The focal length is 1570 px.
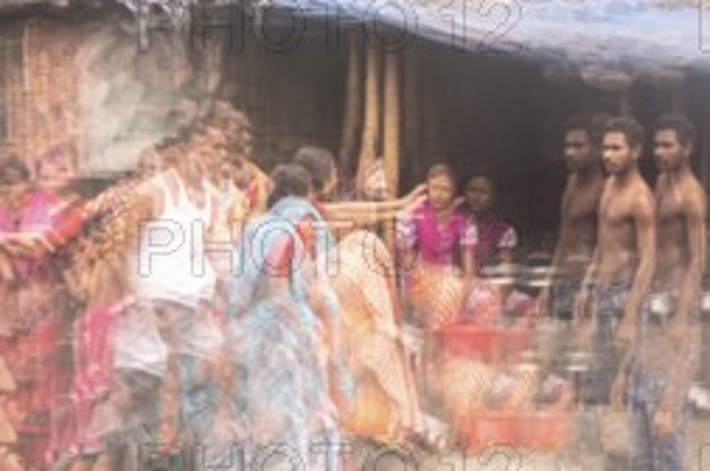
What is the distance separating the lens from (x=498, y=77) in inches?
223

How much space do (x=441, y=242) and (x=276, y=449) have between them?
99 centimetres

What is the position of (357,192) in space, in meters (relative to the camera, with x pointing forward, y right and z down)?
(5.81, 0.01, -0.16)

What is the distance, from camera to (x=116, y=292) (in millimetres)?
6070

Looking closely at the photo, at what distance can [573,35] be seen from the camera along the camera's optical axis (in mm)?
5485

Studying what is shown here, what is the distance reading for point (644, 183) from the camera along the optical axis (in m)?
5.47

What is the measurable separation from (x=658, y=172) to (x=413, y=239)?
3.00 feet

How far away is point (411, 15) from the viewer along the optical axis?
5.64m

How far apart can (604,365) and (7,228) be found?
237 cm

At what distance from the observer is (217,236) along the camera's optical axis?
5.95m

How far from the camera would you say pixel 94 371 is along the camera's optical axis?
608 cm

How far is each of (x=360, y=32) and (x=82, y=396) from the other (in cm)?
176

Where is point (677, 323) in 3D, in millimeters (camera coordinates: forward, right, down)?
(5450, 1128, 308)

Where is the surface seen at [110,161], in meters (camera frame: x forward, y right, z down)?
(6.15, -0.94, -0.29)

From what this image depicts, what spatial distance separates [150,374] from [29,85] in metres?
1.24

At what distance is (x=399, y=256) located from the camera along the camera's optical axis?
5.73 m

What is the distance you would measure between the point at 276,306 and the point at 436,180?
0.76m

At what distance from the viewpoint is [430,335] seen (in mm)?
5666
